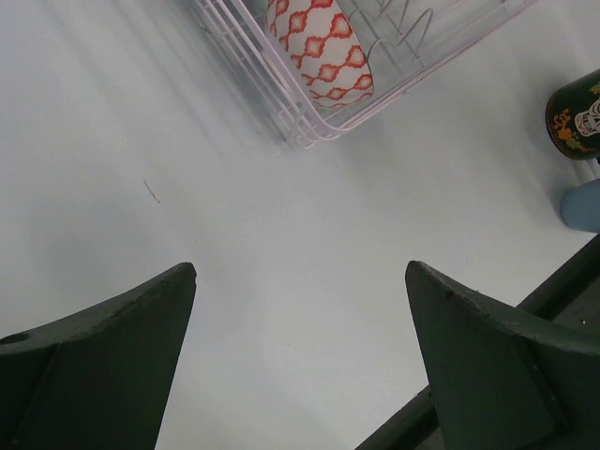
Query: Quick check: is the dish rack near (409, 37) to the left of the end effector?
a) No
b) Yes
Result: a)
Query: If the gripper picked up the dish rack near (409, 37), would it bring it closer to the camera or farther from the camera to place it at the beige patterned bowl near (313, 30)?
a) farther
b) closer
Result: b)
Query: Look at the beige patterned bowl near (313, 30): is the dish rack near (409, 37) to its left or its right in the photo?
a) left
b) right
Result: b)
